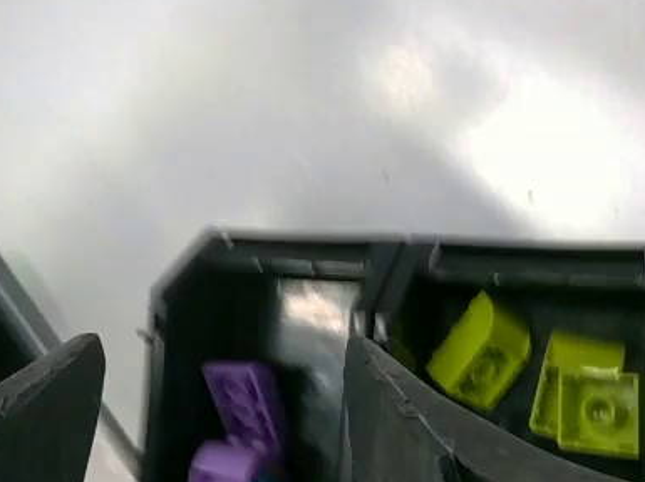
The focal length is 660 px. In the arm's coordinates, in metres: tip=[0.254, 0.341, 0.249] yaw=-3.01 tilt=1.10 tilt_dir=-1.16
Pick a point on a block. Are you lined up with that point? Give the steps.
Block: pixel (478, 360)
Spot straight below the gripper: (438, 360)
Gap right in the image ≈ 0.019 m
Gap up in the image ≈ 0.000 m
Image right, in the arm's axes = (cos(yaw), sin(yaw)) = (cos(-3.01), sin(-3.01)) = (-0.991, -0.131)
Image up, in the arm's axes = (-sin(yaw), cos(yaw)) = (0.131, -0.991)
Move = gap right * image right + gap up * image up = 0.019 * (-0.991, -0.131) + 0.000 * (0.131, -0.991) = (-0.019, -0.002) m
New position = tip + move = (0.254, 0.341) + (-0.019, -0.002) = (0.235, 0.339) m
Distance to move = sqrt((-0.019)^2 + (-0.002)^2) = 0.019 m
Lined up (within 0.02 m)? 0.019 < 0.02, so yes
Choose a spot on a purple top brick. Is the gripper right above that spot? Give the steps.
Purple top brick: pixel (243, 390)
Spot straight below the gripper: (438, 360)
Gap right in the image ≈ -0.111 m
Gap up in the image ≈ -0.016 m
Image right, in the arm's axes = (cos(yaw), sin(yaw)) = (cos(-3.01), sin(-3.01)) = (-0.991, -0.131)
Image up, in the arm's axes = (-sin(yaw), cos(yaw)) = (0.131, -0.991)
Move = gap right * image right + gap up * image up = -0.111 * (-0.991, -0.131) + (-0.016) * (0.131, -0.991) = (0.108, 0.030) m
New position = tip + move = (0.254, 0.341) + (0.108, 0.030) = (0.362, 0.371) m
Distance to move = sqrt(0.108^2 + 0.030^2) = 0.112 m
Lined up (within 0.02 m)? 0.112 >= 0.02, so no
